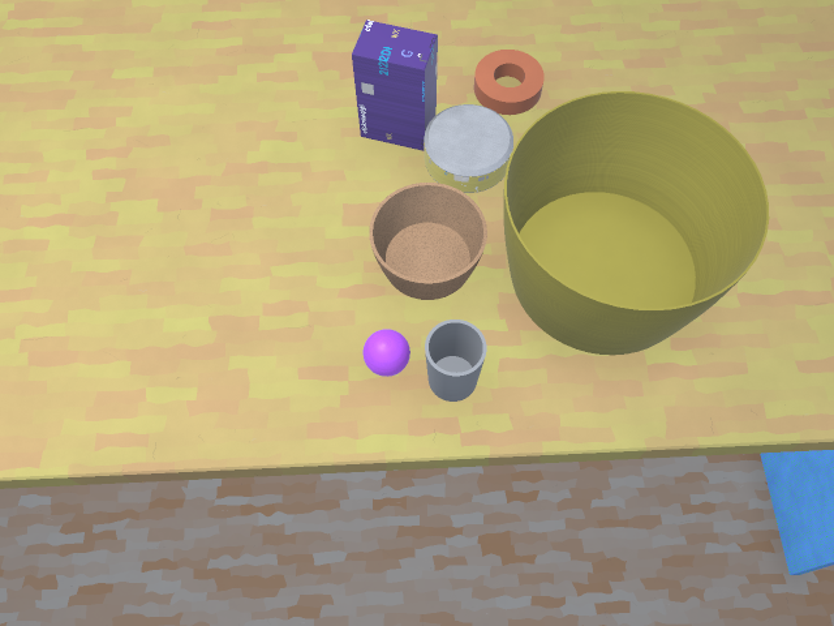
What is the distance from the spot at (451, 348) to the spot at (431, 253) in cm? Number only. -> 11
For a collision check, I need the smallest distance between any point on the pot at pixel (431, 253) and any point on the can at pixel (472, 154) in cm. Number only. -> 3
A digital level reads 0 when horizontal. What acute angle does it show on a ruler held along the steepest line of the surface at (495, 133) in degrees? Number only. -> 0
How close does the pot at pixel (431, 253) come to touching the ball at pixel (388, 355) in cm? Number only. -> 4
